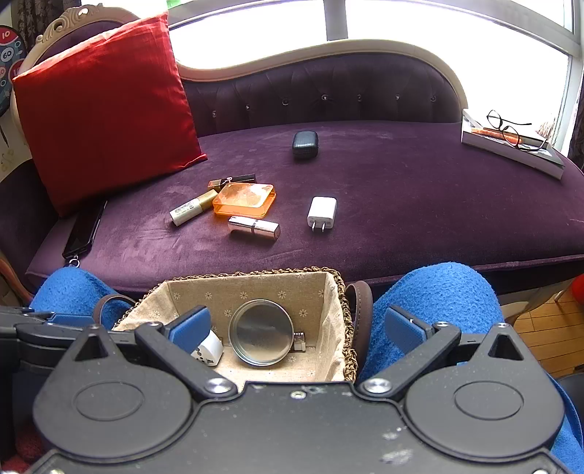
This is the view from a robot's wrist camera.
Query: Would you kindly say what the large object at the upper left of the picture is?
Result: A red cushion
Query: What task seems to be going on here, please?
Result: Gathering small items into a basket
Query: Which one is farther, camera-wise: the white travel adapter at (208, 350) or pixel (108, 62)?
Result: That would be pixel (108, 62).
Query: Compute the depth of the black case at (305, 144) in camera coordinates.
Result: Maybe 46.2 centimeters.
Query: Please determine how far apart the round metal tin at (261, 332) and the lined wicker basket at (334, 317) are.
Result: Close to 10.6 centimeters.
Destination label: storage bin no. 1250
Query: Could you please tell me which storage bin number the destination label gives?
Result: No. 1250
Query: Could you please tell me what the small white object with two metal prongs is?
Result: A plug charger
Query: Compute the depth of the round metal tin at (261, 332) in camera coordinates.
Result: I'd say 29.5 centimeters.
